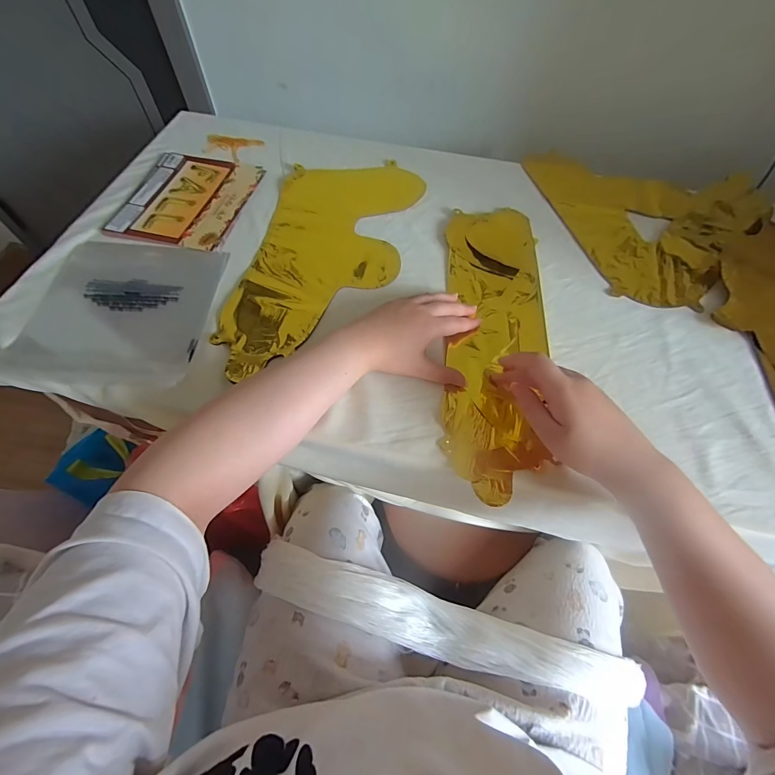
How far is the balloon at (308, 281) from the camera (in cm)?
50.4
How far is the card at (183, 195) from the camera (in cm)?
55.2
